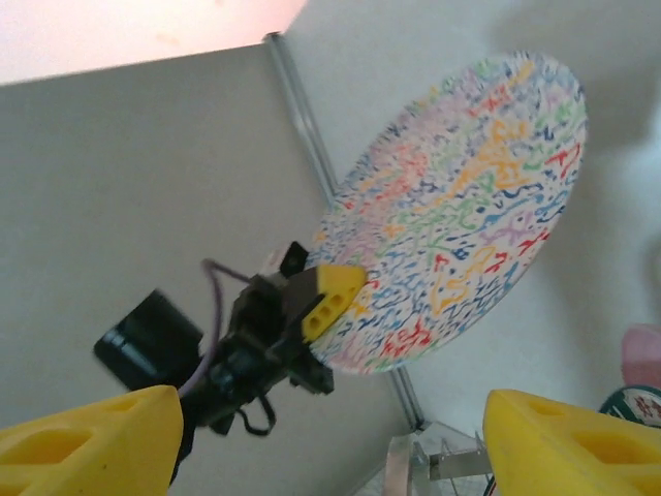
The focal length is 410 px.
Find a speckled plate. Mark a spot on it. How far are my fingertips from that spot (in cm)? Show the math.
Where the fingertips would meet: pixel (332, 408), depth ≈ 9.3 cm
Speckled plate: pixel (452, 200), depth ≈ 26.5 cm
Ahead = object depth - fingertip depth = 26.5 - 9.3 = 17.2 cm
Right of the fingertips ≈ 8.0 cm
Down from the fingertips ≈ -6.9 cm
Distance = √(ahead² + right² + down²) = √(17.2² + 8.0² + (-6.9)²) = 20.2 cm
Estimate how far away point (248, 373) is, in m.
0.313
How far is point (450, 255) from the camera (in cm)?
24.0
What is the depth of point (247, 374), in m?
0.313
